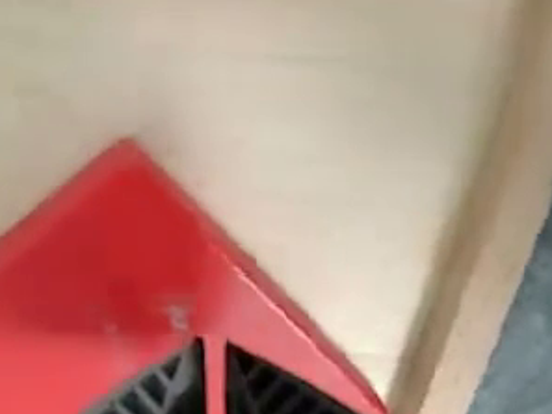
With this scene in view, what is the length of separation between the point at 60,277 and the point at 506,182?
7.2 cm

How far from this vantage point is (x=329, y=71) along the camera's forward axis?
12.7 cm

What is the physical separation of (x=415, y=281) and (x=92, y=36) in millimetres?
69

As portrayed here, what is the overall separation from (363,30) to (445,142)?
0.02 metres

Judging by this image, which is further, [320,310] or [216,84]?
[320,310]

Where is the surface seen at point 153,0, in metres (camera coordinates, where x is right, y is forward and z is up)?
(-0.017, 0.118, 0.028)

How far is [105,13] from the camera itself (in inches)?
4.61

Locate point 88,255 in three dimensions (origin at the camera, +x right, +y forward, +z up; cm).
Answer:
(-2.9, 13.1, -0.8)

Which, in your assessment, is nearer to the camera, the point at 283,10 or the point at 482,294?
the point at 283,10

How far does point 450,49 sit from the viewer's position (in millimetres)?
129

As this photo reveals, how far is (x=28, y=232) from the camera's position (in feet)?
0.42

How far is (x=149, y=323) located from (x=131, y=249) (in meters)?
0.01

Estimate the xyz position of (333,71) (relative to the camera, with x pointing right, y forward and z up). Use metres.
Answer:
(0.009, 0.127, 0.020)

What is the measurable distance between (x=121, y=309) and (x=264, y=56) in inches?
1.83

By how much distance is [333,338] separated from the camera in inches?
5.99

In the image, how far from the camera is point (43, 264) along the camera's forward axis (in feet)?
0.43

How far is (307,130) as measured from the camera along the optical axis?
0.13 metres

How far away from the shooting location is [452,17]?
12.7cm

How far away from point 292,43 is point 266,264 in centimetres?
3.8

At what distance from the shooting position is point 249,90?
12.6 centimetres
